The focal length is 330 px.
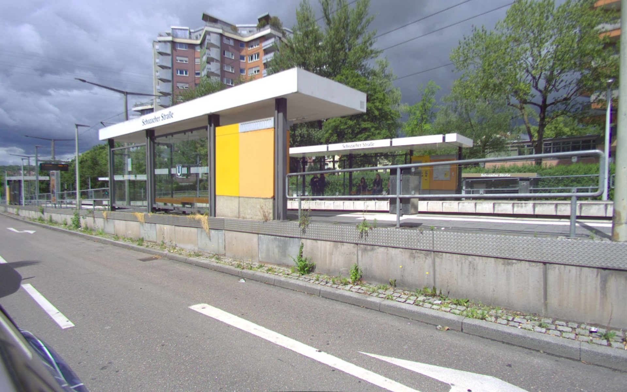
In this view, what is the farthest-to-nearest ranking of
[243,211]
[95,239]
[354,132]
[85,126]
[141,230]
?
[354,132] > [85,126] > [95,239] > [141,230] > [243,211]

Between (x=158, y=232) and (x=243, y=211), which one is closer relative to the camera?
(x=243, y=211)

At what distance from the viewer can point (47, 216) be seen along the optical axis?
2004 cm

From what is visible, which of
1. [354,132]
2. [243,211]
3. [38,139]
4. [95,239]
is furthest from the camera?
[38,139]

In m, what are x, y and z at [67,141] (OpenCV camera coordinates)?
(-35.03, -7.48, 47.27)

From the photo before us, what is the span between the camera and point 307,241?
574cm

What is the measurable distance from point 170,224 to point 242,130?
154 inches

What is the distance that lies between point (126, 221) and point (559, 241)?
39.3ft

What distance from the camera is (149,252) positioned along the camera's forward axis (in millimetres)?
8644

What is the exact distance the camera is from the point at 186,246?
8548 millimetres

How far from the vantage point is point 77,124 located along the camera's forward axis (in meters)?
15.8

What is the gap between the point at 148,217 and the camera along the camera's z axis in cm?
1006

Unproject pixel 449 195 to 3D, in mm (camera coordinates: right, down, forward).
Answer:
(1834, 6, 4255)

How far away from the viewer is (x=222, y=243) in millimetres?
7535

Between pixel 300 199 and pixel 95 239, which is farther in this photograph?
pixel 95 239

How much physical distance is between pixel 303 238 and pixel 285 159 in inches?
60.0

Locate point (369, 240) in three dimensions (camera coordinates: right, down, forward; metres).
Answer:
(0.92, 0.67, 4.90)

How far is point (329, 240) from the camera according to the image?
537 centimetres

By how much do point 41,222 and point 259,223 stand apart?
19.6m

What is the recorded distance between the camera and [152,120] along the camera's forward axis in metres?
9.46

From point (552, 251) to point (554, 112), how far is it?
2735cm

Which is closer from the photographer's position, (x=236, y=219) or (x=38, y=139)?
(x=236, y=219)

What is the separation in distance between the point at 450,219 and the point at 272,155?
3413 mm
